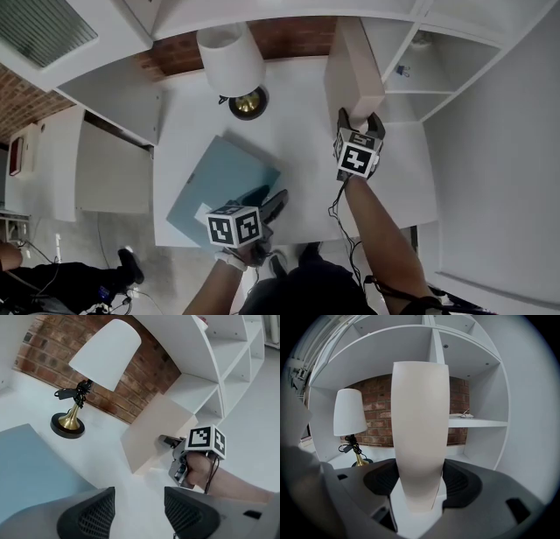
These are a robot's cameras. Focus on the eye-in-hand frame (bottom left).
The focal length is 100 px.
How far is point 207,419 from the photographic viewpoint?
0.557 m

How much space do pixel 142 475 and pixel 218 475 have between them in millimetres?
307

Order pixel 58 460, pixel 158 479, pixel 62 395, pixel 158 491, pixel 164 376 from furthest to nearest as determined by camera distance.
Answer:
pixel 164 376 → pixel 158 479 → pixel 158 491 → pixel 62 395 → pixel 58 460

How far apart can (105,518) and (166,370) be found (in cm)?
66.0

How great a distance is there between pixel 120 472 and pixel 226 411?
65.7cm

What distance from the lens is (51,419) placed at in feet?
0.888

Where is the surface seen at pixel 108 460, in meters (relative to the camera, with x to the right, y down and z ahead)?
(-0.118, 0.125, 0.346)

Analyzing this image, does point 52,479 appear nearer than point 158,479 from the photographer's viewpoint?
Yes

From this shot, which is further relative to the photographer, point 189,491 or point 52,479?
point 52,479

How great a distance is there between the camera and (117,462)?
365mm

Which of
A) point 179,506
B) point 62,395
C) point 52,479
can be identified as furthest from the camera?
point 62,395

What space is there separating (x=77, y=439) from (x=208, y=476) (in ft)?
1.351

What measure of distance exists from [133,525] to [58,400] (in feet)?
1.767

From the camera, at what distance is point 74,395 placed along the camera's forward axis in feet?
0.897

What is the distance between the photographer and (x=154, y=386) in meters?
0.568

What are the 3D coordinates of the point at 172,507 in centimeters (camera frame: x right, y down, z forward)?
(3.0, 7.3, 6.9)

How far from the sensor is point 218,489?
0.140m

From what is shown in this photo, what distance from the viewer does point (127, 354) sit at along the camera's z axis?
235 mm

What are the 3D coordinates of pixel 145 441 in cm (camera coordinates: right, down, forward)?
(2.4, 5.9, 39.1)

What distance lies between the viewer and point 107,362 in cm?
21.6

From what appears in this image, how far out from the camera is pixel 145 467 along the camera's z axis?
368mm

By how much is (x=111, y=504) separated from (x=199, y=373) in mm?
527

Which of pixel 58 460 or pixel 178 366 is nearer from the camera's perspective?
pixel 58 460
